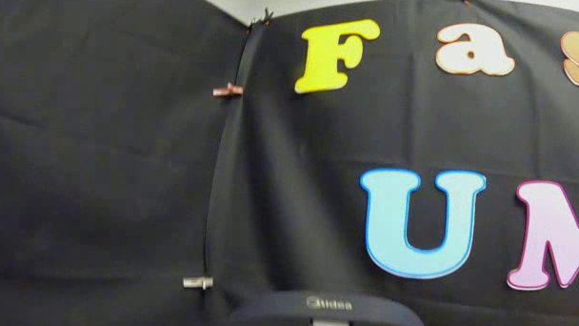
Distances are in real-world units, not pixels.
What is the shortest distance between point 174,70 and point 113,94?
0.820 feet

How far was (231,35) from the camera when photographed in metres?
1.170

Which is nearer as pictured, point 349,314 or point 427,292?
point 349,314

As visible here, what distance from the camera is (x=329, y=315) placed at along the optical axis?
193 millimetres

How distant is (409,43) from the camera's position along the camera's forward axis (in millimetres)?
853

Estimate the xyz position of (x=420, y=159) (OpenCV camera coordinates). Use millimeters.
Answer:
(331, -18, 727)

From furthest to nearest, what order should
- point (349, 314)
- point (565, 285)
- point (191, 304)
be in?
point (191, 304) > point (565, 285) > point (349, 314)

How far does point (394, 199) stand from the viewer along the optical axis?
73.0 cm

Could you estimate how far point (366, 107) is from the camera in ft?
2.823

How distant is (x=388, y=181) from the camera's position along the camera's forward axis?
2.476ft

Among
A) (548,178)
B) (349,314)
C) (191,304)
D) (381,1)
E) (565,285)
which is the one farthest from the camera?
(381,1)

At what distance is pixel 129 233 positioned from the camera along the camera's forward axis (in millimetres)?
728

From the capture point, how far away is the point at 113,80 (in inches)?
29.34

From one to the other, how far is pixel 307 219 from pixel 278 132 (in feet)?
1.112

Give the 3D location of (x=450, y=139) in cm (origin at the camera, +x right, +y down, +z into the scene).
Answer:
(40.6, -8.2, 70.0)

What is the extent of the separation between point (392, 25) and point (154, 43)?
0.783 meters

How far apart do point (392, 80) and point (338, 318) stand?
816 mm

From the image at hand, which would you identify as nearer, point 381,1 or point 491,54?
point 491,54

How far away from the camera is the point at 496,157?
62.2cm

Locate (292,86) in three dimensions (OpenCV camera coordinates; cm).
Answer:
(0.7, -30.5, 103.5)

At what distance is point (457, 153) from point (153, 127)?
0.845m

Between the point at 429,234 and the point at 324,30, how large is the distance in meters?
0.884
